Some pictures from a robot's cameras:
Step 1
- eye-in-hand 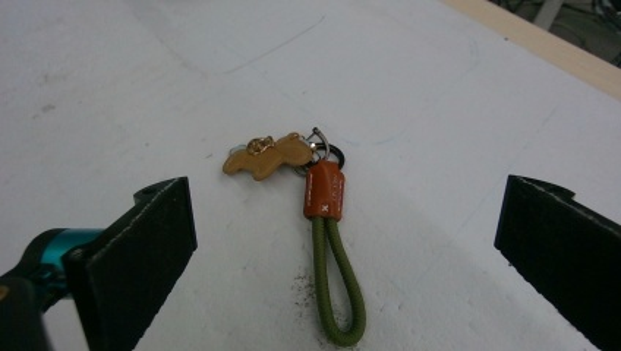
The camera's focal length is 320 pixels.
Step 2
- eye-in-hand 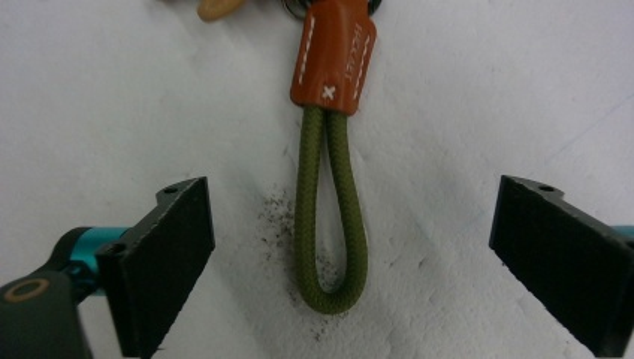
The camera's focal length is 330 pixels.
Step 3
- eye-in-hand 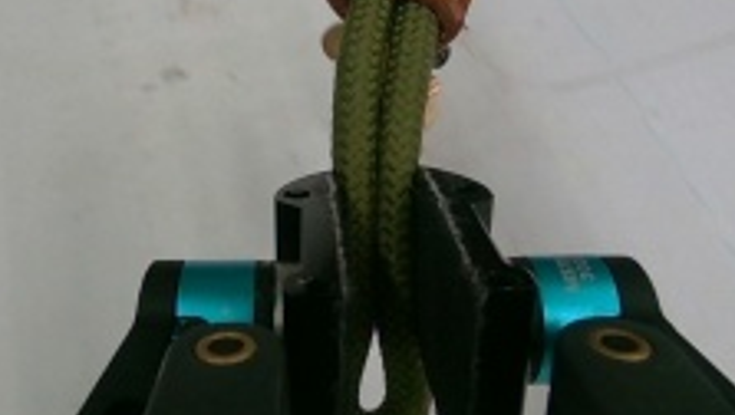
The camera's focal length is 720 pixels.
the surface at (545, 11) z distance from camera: 256 mm
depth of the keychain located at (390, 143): 92 mm
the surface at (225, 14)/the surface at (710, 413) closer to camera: the surface at (710, 413)
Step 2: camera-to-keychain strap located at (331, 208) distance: 114 mm
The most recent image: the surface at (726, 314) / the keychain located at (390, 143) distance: 150 mm
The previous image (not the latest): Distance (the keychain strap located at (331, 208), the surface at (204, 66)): 67 mm
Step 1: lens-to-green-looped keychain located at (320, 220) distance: 184 mm
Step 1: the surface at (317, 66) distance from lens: 264 mm
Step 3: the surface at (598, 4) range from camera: 257 mm
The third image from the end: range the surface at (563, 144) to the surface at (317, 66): 196 mm
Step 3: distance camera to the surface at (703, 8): 255 mm
